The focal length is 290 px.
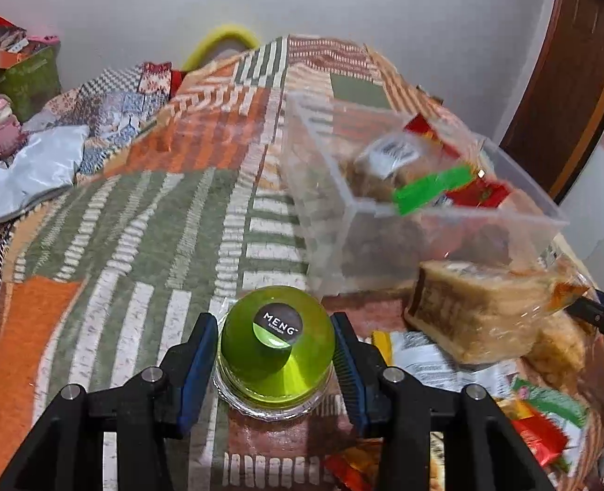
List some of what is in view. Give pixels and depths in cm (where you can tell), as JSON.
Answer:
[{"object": "black round label", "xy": [276, 342], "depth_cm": 8.7}, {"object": "clear rectangular plastic storage bin", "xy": [367, 226]}]

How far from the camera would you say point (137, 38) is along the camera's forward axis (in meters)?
0.993

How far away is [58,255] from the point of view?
0.537 feet

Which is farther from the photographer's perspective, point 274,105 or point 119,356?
point 274,105

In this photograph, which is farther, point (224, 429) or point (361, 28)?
point (361, 28)

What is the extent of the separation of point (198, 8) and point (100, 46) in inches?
22.10

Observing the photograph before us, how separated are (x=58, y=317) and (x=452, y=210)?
9.52 inches

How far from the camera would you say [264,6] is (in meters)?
1.049

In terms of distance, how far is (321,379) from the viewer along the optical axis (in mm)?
103

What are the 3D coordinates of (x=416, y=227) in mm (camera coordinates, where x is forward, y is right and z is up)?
(143, 61, 10)

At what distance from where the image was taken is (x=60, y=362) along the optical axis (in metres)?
0.101

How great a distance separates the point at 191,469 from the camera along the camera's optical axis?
0.095 m

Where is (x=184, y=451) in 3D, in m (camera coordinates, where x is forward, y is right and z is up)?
(0.099, -0.052, -0.096)

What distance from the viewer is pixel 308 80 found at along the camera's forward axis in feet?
1.443

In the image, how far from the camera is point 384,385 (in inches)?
2.88

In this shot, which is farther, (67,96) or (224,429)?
(67,96)

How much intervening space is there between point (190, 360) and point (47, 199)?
504mm

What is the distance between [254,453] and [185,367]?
0.071 meters
